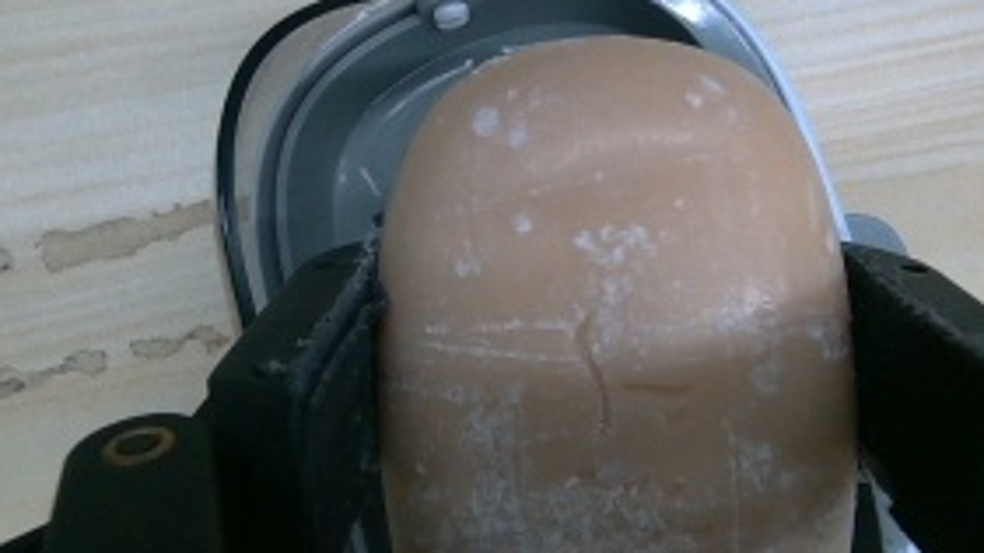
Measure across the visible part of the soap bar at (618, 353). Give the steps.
Physical span ≈ 5.3 cm
Edge pixels: (383, 353), (849, 353)
Span in pixels = 849 - 383 = 466 px
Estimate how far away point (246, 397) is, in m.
0.067
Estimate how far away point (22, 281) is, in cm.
14.9
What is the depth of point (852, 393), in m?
0.088
